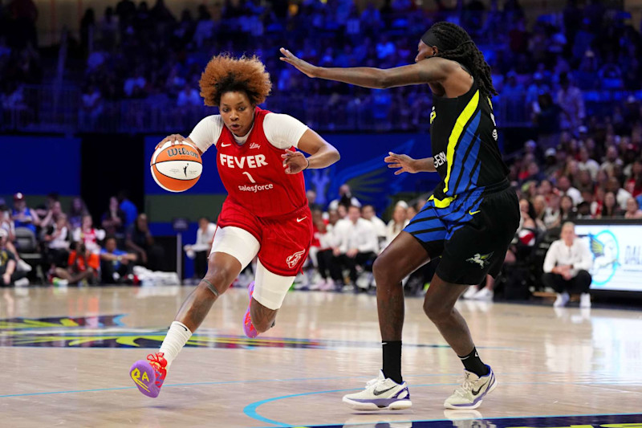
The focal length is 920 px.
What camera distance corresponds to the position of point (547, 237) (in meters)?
15.2

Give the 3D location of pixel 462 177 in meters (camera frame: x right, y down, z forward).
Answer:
(0.80, -0.20, 5.20)

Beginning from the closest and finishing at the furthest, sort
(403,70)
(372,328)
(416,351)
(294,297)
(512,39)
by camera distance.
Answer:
(403,70) < (416,351) < (372,328) < (294,297) < (512,39)

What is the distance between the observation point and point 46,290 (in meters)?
17.6

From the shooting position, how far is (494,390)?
6.03 metres

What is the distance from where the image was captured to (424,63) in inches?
195

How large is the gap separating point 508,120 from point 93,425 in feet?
57.8

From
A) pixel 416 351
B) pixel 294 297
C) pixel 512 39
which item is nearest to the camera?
pixel 416 351

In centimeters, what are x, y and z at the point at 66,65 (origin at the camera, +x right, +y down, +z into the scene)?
(-711, -414, 2567)

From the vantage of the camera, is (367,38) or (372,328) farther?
(367,38)

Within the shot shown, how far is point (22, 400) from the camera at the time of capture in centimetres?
532

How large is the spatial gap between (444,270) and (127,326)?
599cm

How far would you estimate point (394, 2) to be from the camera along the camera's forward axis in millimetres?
25344

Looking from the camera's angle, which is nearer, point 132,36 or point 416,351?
point 416,351

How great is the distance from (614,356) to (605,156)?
10770mm

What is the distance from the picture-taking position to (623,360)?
7832mm

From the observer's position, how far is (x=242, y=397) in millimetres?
5590

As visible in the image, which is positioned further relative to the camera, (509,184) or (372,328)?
(372,328)

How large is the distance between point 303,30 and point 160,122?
4.69 metres

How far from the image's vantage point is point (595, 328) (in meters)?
10.9

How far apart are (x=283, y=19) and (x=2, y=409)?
21.6 metres

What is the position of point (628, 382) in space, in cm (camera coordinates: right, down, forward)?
(215, 118, 644)

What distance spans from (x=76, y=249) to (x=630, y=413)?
16005mm
